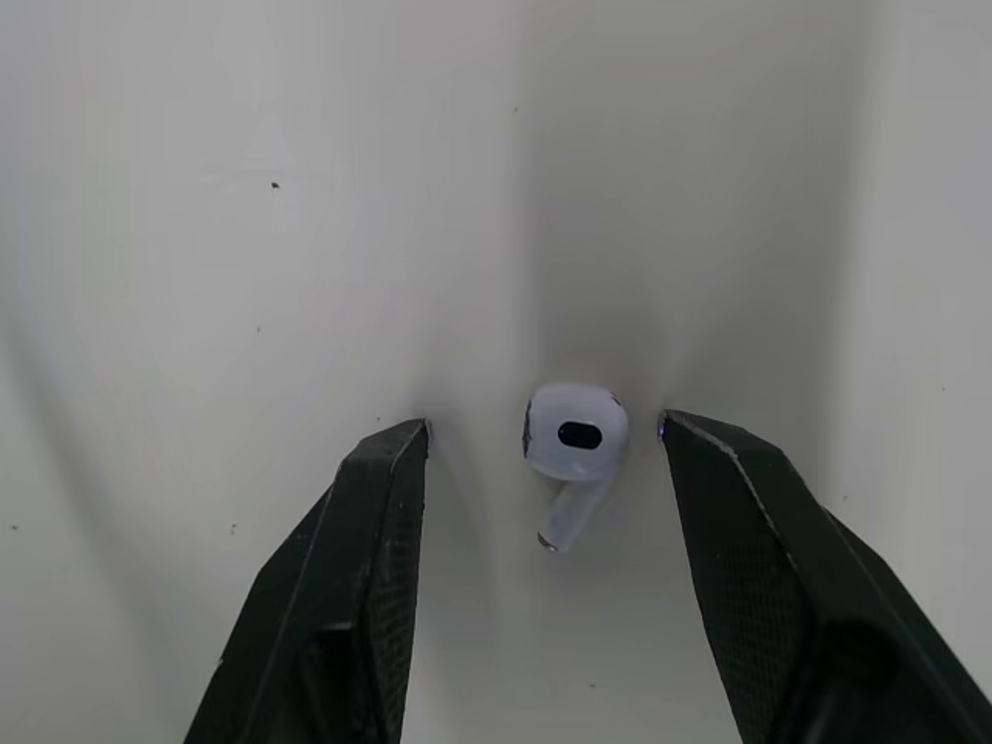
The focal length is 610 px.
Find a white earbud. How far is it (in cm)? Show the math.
Position in the image: (577, 427)
Opposite edges: (533, 467), (617, 467)
Size in pixels = 617 - 533 = 84 px
Physical size ~ 1.4 cm
Distance = focal length * physical size / size in pixels = 610 * 1.4 / 84 = 10.2 cm
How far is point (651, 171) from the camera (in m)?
0.09
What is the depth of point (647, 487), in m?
0.10
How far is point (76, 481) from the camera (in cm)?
11.1
